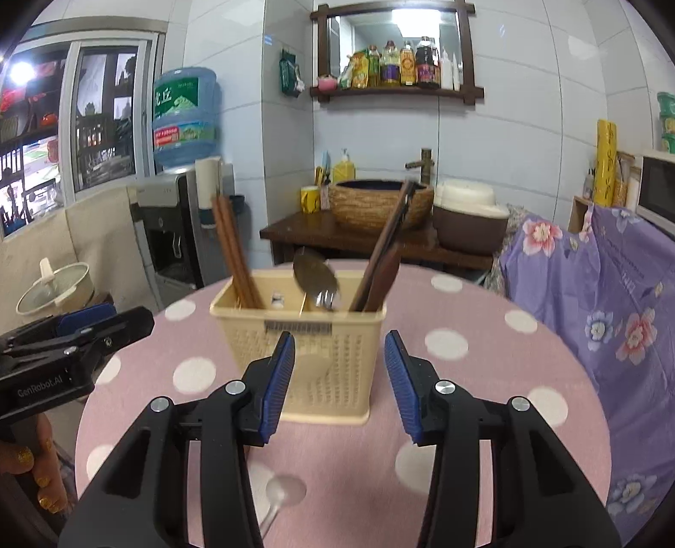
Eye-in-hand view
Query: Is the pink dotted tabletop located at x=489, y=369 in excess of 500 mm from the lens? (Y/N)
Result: N.
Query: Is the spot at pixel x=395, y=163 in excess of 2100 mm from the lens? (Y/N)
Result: N.
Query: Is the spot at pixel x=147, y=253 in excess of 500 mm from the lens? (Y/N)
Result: Y.
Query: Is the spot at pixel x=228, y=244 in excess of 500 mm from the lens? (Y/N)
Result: N.
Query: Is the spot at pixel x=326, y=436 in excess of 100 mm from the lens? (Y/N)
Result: Y.
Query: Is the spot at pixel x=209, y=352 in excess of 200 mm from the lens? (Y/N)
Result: Y.
